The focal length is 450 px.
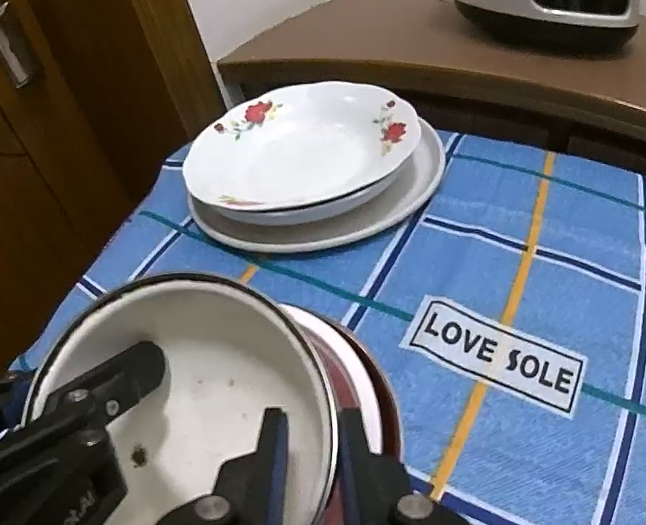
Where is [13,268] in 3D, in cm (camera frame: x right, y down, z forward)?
(-42.2, -0.3, 50.4)

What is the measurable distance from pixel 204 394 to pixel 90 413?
0.050 m

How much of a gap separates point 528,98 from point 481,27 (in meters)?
0.138

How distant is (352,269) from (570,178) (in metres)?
0.183

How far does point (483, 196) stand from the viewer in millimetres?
295

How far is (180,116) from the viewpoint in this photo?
0.456m

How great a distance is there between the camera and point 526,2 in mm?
324

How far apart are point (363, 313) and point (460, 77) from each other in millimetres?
238

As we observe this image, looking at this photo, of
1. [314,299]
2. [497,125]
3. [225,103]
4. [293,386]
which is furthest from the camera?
[225,103]

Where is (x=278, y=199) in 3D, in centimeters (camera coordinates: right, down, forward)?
(-3.2, -4.5, 31.4)

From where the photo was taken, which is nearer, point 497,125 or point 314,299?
point 314,299

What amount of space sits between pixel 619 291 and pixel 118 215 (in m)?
0.662

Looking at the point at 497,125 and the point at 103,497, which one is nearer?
the point at 103,497

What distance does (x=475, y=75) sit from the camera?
0.343 m

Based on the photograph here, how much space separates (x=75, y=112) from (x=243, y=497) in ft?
2.041

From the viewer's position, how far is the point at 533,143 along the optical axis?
360 mm

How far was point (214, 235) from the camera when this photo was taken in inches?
12.04

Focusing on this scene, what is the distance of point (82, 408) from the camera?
0.107 meters

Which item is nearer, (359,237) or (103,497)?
(103,497)

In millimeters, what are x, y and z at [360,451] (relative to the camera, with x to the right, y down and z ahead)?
(9, 41, 91)

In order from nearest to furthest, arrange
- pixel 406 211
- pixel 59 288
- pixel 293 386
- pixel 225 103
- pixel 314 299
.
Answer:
1. pixel 293 386
2. pixel 314 299
3. pixel 406 211
4. pixel 225 103
5. pixel 59 288

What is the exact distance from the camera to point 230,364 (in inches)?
5.91

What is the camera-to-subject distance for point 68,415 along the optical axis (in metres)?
0.101
